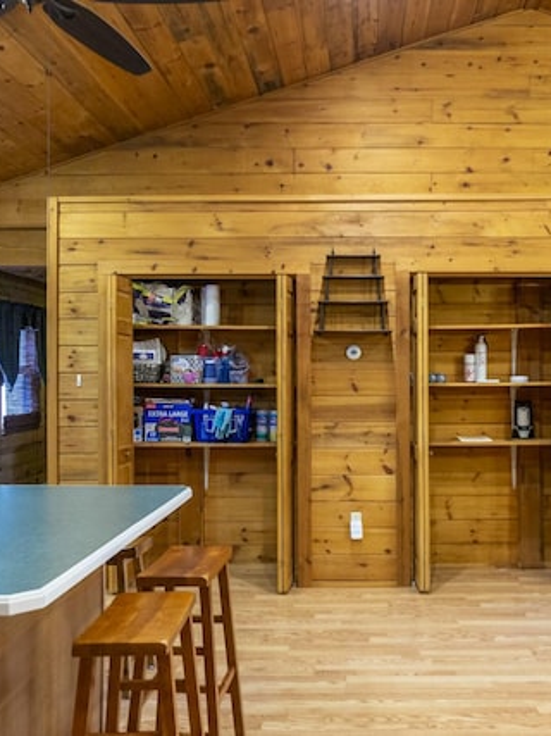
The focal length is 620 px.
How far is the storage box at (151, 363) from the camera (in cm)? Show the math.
Edge pixels: (149, 339), (149, 383)
Physical size ≈ 30.0 cm
Apparent size = 383 − 339 = 44 px
Depth = focal length × physical size / apparent size = 620 × 30.0 / 44 = 422.7 cm
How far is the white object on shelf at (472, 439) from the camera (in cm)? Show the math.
Edge pixels: (456, 439), (492, 439)
Physical size ≈ 25.0 cm
Apparent size = 492 − 456 = 36 px
Depth = focal length × physical size / apparent size = 620 × 25.0 / 36 = 430.6 cm
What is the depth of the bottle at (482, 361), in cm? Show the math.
Edge pixels: (481, 334), (481, 382)
Physical size ≈ 33.3 cm
Apparent size = 382 − 334 = 48 px
Depth = focal length × physical size / apparent size = 620 × 33.3 / 48 = 430.1 cm
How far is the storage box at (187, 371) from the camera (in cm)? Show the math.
Edge pixels: (168, 369), (203, 369)
Physical size ≈ 24.0 cm
Apparent size = 203 − 168 = 35 px
Depth = focal length × physical size / apparent size = 620 × 24.0 / 35 = 425.1 cm
